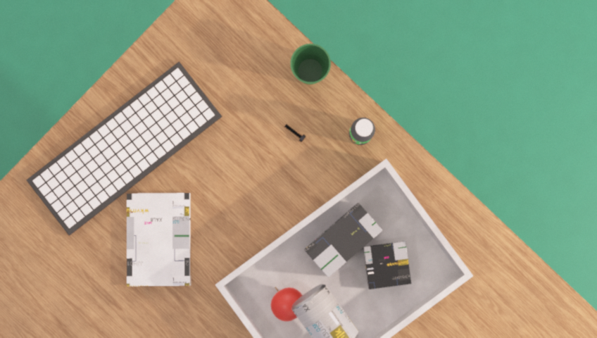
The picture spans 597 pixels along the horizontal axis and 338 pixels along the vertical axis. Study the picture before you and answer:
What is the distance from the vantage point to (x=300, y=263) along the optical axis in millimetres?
2072

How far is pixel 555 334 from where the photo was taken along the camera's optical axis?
2067mm

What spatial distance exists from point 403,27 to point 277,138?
0.785 metres

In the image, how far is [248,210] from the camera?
2080 mm

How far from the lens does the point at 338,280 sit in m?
2.070

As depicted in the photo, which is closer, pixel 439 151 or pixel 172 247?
pixel 172 247

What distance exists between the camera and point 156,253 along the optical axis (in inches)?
81.16

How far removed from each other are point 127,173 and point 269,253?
29.9 cm

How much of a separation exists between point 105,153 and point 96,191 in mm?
72

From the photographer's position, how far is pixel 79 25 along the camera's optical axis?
108.43 inches

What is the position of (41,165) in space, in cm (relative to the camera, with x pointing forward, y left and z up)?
(208.5, 47.9, 0.6)

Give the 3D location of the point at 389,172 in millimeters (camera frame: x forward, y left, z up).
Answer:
(2009, -163, -6)

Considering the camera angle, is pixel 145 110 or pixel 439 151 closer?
pixel 145 110

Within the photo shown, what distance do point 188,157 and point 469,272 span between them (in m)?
0.556

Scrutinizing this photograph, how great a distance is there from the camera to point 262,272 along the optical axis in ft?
6.794

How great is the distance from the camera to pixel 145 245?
81.19 inches
